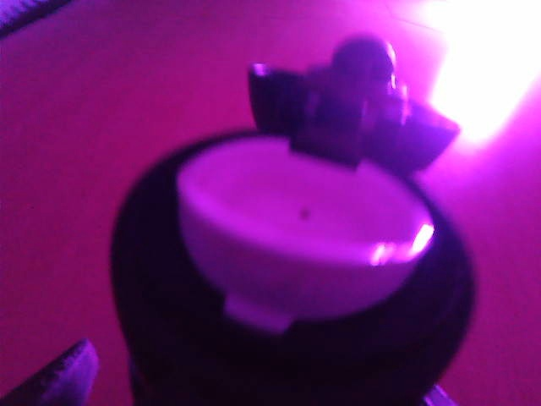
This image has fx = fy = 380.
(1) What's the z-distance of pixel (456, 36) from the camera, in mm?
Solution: 875 millimeters
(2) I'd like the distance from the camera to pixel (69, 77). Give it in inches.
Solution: 21.3 inches
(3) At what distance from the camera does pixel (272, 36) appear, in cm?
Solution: 75.7 centimeters
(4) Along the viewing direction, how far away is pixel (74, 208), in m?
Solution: 0.346 meters
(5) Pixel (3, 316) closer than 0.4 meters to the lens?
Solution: yes
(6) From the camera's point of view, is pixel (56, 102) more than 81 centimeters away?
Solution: no
